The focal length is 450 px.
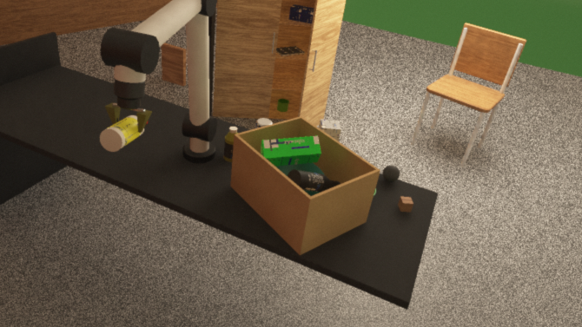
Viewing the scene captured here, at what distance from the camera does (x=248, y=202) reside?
1.558 metres

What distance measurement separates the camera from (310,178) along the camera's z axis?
141.2 centimetres

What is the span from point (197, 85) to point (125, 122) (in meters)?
0.461

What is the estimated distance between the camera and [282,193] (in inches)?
54.14

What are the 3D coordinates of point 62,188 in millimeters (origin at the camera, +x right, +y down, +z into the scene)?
(-1250, 137, 2431)

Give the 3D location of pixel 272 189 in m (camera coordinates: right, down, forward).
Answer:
(-0.059, 0.082, 1.415)

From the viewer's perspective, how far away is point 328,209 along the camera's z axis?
4.470ft

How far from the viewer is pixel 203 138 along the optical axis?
5.484ft

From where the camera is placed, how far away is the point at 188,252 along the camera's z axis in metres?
2.168

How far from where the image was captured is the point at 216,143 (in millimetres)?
1861

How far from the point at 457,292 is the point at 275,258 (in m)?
0.883

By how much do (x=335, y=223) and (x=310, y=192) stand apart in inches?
6.18

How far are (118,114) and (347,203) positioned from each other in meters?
0.728

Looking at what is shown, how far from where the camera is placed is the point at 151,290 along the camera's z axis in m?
1.962

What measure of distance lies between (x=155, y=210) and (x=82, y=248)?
1.341 feet

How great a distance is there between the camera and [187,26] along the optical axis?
1.420 m

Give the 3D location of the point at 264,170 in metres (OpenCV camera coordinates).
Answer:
(-0.084, 0.022, 1.422)

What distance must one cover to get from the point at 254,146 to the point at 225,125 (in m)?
0.449
